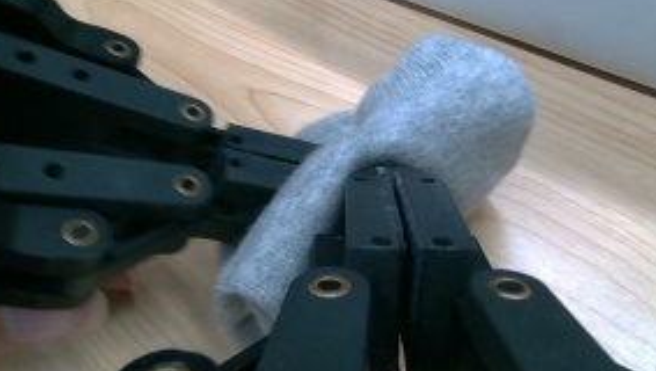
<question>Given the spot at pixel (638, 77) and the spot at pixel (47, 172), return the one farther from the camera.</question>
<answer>the spot at pixel (638, 77)</answer>
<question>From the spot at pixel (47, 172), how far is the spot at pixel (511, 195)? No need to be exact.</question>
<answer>12 cm</answer>
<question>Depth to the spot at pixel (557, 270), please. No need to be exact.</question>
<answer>13 cm</answer>
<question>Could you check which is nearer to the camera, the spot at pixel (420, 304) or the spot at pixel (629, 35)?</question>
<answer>the spot at pixel (420, 304)</answer>
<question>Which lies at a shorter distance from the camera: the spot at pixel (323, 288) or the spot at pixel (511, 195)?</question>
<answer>the spot at pixel (323, 288)</answer>
